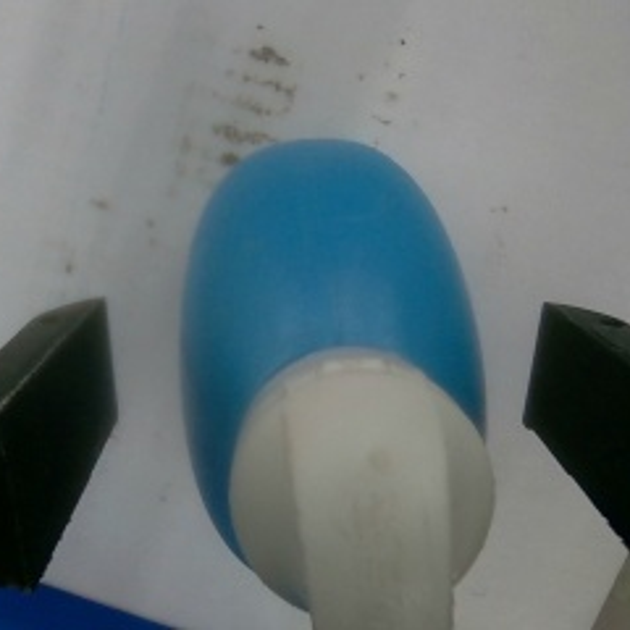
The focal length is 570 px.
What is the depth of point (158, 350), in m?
0.26
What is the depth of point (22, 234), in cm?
25.0
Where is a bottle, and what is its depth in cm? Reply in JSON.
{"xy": [332, 366], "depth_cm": 7.2}
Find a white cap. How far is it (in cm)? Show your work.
Position in the image: (360, 473)
Edges: (232, 489), (492, 489)
Size in the image = 492 - 232 = 260 px
True size ≈ 2.6 cm
Distance from the camera = focal length · true size / size in the image = 570 · 2.6 / 260 = 5.7 cm
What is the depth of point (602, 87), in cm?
24.0
